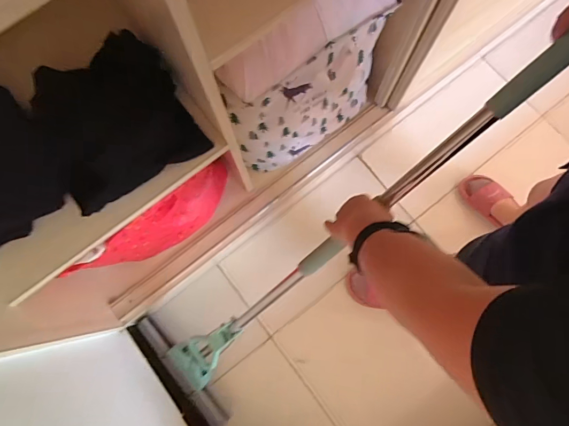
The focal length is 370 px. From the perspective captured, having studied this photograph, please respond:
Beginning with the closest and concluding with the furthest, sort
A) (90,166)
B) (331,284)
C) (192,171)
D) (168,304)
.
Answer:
(90,166) < (192,171) < (168,304) < (331,284)

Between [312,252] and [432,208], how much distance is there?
1.532 ft

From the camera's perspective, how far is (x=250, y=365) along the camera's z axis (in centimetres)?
110.8

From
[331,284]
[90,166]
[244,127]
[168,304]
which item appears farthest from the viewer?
[331,284]

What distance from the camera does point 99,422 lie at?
799 millimetres

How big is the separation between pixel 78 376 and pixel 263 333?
1.700 ft

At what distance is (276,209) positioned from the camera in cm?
113.3

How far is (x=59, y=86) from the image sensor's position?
67.9 centimetres

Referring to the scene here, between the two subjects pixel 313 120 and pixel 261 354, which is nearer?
pixel 313 120

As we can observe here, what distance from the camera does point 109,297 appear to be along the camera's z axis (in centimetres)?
95.6

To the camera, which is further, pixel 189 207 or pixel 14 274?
pixel 189 207

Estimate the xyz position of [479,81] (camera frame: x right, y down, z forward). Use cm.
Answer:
(67.7, -45.7, 126.8)

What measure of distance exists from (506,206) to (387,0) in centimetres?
68.6

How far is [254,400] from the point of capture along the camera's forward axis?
41.99 inches

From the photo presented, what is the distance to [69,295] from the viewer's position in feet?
2.781

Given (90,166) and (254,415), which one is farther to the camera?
(254,415)

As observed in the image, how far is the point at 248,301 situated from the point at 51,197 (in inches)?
27.01

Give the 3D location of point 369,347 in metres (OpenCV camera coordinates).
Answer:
(0.283, 0.452, 1.225)

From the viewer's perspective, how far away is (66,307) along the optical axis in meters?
0.867

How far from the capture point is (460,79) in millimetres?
1247

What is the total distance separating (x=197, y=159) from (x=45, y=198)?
0.280 metres

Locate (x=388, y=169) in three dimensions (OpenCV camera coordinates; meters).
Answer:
(0.332, -0.139, 1.170)

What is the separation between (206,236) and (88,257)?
38.4 centimetres
